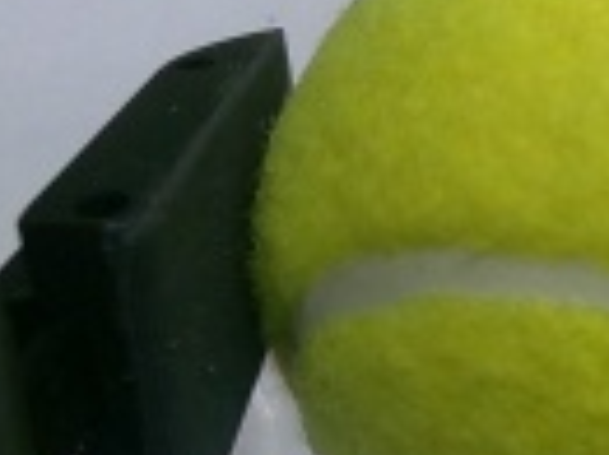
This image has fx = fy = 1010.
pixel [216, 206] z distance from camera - 0.09 m
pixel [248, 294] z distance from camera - 0.10 m
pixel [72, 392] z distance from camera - 0.09 m
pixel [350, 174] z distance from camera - 0.08 m
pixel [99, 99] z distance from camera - 0.27 m
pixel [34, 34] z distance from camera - 0.28 m
